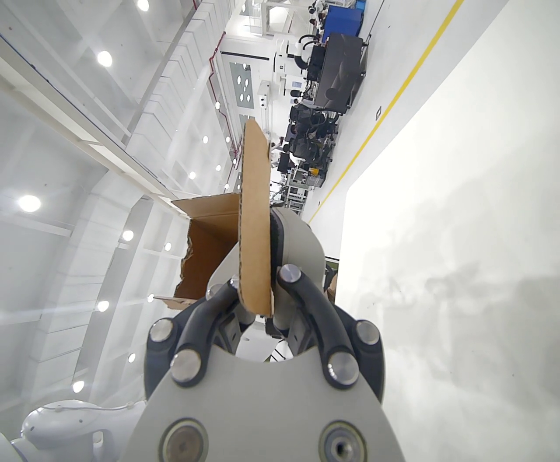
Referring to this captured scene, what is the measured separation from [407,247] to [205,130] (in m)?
5.662

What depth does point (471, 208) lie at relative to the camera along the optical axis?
0.222 metres

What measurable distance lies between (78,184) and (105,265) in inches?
56.58

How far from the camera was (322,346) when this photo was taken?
0.203 ft

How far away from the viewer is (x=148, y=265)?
422.6cm

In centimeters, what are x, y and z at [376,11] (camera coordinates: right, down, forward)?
(127.1, -260.7, 239.5)

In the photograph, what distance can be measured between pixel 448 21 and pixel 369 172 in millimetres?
1480

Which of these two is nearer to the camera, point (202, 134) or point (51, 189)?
point (51, 189)

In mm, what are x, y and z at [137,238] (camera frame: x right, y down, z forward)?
(-2694, 362, 4014)

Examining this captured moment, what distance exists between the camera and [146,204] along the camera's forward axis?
421.8 centimetres

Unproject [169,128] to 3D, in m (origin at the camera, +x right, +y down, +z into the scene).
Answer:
(-2.088, -1.822, 4.089)

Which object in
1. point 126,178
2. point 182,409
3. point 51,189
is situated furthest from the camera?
point 126,178

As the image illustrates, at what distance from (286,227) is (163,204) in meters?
4.851

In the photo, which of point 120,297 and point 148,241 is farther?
point 148,241

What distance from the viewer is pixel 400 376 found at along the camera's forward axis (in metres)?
0.274

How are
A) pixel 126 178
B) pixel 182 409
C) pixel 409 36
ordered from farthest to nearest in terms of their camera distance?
1. pixel 126 178
2. pixel 409 36
3. pixel 182 409

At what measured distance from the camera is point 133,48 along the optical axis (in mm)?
3255

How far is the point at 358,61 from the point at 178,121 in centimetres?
351.2

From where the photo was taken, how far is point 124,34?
305.2 centimetres

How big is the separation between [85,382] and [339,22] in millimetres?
6913

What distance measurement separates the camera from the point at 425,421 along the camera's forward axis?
21.2 centimetres

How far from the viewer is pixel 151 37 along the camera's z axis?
3412 millimetres

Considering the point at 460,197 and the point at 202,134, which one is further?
the point at 202,134
